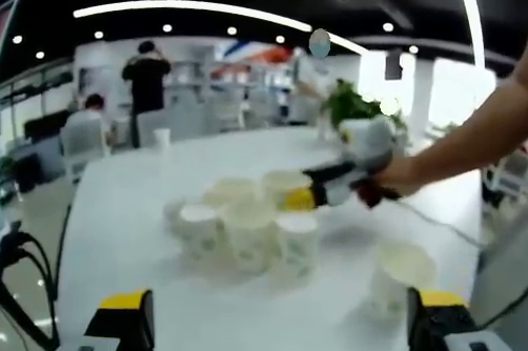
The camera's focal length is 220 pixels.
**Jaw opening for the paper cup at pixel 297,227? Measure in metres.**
0.047 m

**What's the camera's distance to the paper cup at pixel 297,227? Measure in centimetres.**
26.4 cm

